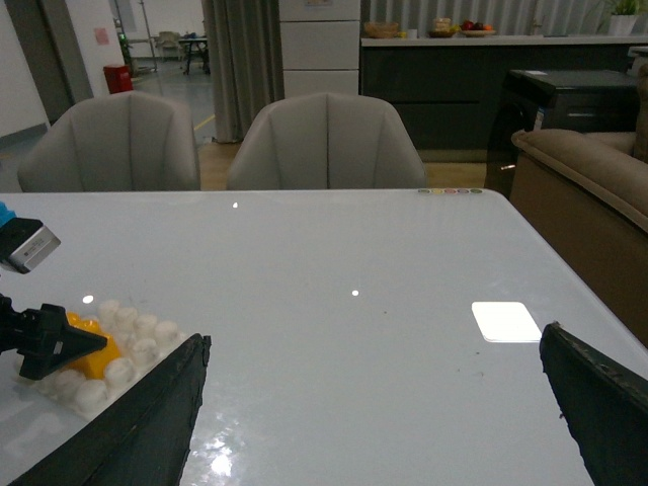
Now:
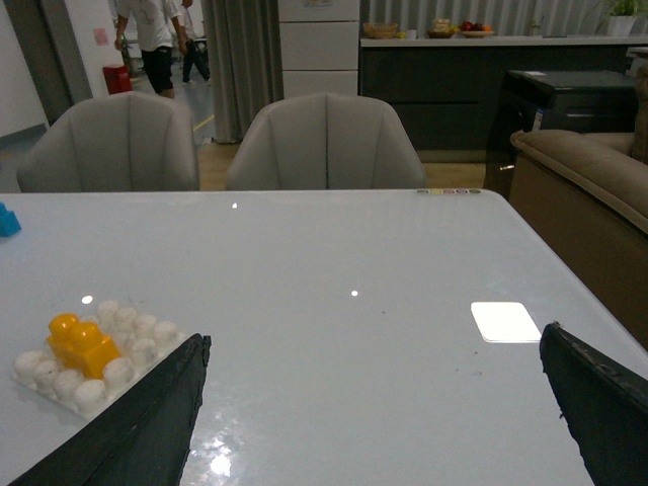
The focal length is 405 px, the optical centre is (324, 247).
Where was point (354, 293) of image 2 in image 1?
[355, 292]
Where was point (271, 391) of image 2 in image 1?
[272, 391]
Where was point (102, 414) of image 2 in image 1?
on the gripper
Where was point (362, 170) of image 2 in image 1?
[363, 170]
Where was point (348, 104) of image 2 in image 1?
[349, 104]
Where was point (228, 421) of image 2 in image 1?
[229, 422]
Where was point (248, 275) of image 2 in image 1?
[249, 275]
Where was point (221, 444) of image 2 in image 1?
[222, 445]
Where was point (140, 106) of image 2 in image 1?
[140, 106]
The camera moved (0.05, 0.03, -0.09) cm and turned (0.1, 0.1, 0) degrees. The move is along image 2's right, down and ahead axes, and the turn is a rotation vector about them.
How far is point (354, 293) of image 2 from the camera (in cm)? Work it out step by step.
Same point in image 1: (355, 292)
Lens distortion: small
With the camera's turn undone = (355, 292) rotated by (-0.1, -0.1, 0) degrees = (354, 293)
Shift in x = 354 − 354 = 0 px, too small to triangulate
Depth ≈ 56.2 cm
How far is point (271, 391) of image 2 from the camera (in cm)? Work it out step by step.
Same point in image 1: (272, 391)
Lens distortion: small
With the camera's turn undone = (272, 391) rotated by (-0.1, -0.1, 0) degrees = (271, 392)
Shift in y = 392 − 391 = 1 px, too small to triangulate
Depth ≈ 41.2 cm
